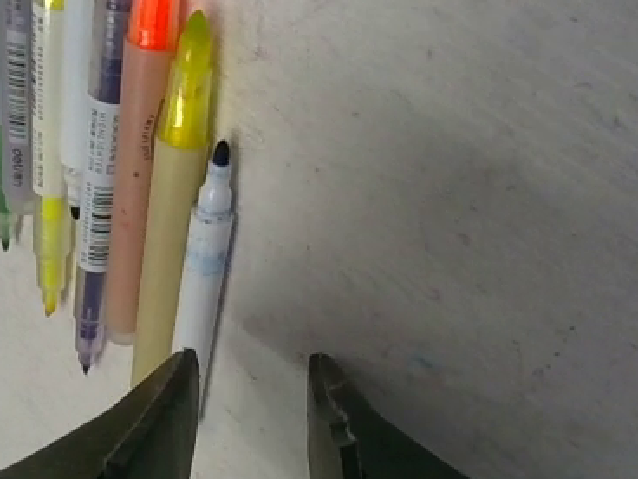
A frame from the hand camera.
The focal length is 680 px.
Check whether the end effector's approach axis comes within 2.5 centimetres of the yellow pen at (54, 219).
A: Yes
B: No
B

tool tip to the yellow highlighter at (184, 120), distance please
A: 5 centimetres
B: 3 centimetres
C: 2 centimetres
D: 1 centimetre
A

How far does the TCP still need to travel forward to reach the level of the yellow pen at (54, 219)?
A: 5 centimetres
B: 10 centimetres
A

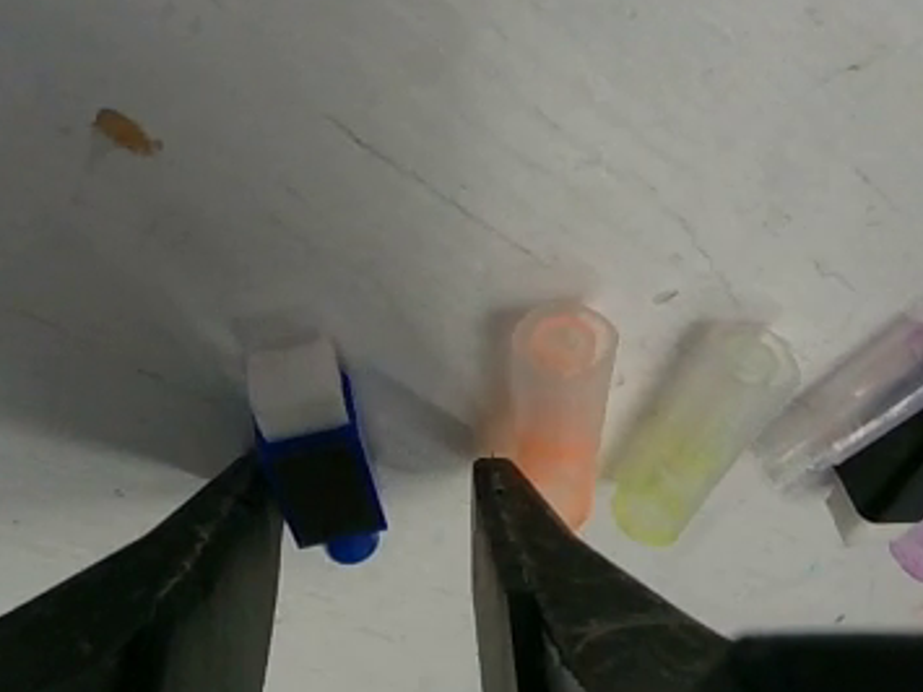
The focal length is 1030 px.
Check whether the end effector's approach axis comes within 3.4 centimetres of the cap at (737, 381).
A: No
B: Yes
A

How far does the TCP still need to travel forward to reach the level of the cap at (737, 381)? Give it in cm.
1 centimetre

